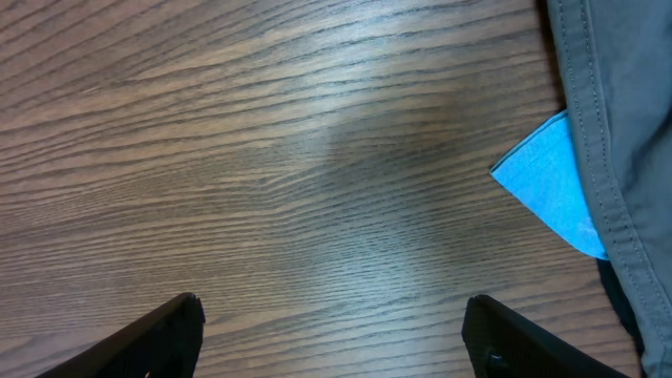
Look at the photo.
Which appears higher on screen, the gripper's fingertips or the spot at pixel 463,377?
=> The gripper's fingertips
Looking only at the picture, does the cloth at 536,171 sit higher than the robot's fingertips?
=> Yes
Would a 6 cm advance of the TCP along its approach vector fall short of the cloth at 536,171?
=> Yes
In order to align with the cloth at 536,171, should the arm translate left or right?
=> Right
